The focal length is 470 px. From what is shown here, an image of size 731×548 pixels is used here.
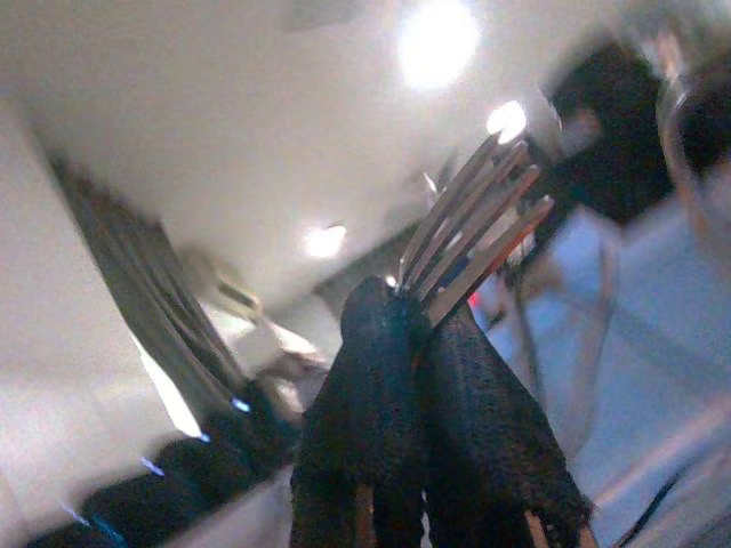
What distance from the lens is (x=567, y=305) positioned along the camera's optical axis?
491 mm

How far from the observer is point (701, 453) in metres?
0.462

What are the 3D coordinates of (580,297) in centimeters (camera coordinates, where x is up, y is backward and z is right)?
(-1.5, -49.3, 23.3)

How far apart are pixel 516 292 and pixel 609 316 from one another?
0.360ft

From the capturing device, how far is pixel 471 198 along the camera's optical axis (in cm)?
9.5

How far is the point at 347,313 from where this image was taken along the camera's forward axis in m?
0.082

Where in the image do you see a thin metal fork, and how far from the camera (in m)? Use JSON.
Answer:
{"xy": [475, 223], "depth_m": 0.088}

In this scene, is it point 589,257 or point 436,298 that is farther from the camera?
point 589,257

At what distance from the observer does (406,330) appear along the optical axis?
7.8 centimetres

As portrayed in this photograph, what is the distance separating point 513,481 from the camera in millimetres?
56

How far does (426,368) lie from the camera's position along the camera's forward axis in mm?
72

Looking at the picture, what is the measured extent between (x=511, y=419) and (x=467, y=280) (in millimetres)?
26

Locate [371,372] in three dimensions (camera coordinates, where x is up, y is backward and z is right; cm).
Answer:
(-1.3, -6.7, 0.1)

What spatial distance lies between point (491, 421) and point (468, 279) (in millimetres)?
26

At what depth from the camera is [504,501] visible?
0.055 meters

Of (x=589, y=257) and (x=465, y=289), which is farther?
(x=589, y=257)

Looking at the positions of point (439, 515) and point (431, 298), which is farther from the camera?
point (431, 298)

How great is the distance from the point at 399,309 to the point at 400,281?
13 millimetres
